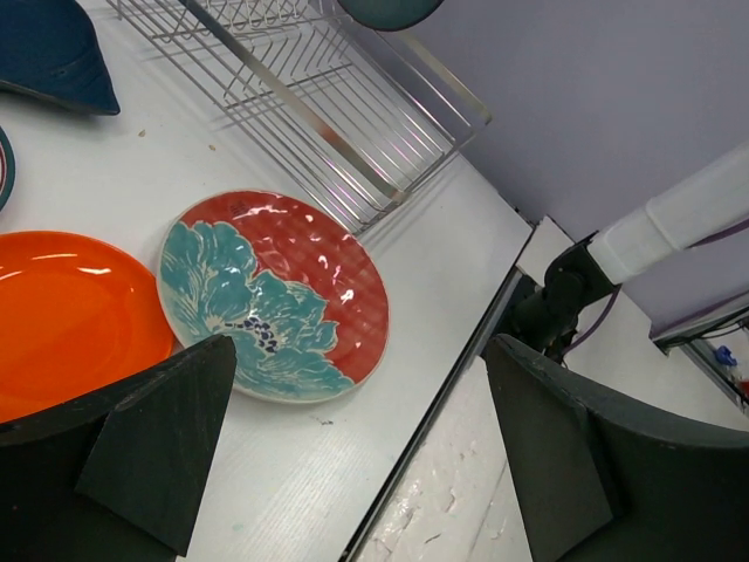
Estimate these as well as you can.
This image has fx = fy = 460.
Ignoring the half of the frame that the part of the orange plate seen at (84, 324) is in, which half remains to look at, right or left?
Answer:
right
Which way does the dark blue irregular plate seen at (50, 55) travel if it's shoved inward, toward the photo's middle, right or left?
Answer:
right
